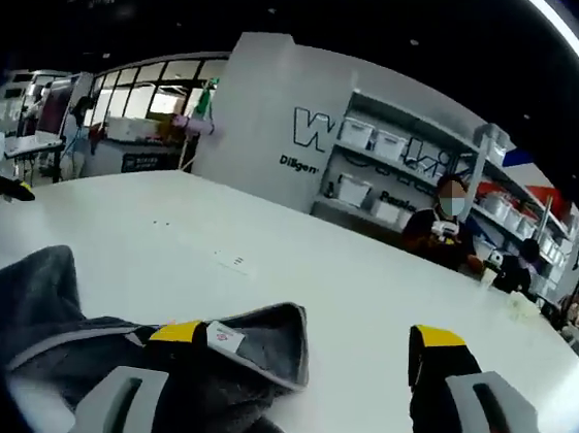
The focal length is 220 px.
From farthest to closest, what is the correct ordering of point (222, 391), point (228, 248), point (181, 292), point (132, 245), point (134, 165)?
1. point (134, 165)
2. point (228, 248)
3. point (132, 245)
4. point (181, 292)
5. point (222, 391)

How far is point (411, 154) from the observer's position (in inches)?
90.27

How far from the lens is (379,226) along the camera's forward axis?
8.091ft

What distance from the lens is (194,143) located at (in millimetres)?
2637

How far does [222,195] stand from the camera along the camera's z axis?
854 mm

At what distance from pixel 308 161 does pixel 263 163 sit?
547mm

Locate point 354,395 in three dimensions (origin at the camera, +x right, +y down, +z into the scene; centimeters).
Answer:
(7.2, 20.7, 18.2)

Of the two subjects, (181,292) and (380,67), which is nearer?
(181,292)

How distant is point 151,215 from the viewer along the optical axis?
0.469m

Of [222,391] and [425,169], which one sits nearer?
[222,391]

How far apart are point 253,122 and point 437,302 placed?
264.5 centimetres

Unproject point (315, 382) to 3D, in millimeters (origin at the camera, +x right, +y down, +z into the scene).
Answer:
(26, 188, 194)

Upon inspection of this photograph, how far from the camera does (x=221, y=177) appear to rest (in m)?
2.713

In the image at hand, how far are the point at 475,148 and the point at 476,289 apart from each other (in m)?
1.714

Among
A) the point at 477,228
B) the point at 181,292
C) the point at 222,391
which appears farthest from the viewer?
the point at 477,228

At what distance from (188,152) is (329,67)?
210.7cm

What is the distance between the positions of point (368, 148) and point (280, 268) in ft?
6.062

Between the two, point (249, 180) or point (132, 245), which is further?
point (249, 180)

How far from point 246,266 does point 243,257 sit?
0.122 feet

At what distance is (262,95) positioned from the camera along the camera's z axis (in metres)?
2.436

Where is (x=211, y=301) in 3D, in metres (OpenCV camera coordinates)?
(-0.113, 0.119, 0.281)

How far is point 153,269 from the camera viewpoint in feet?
0.966

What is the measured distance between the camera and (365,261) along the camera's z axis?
0.628 metres
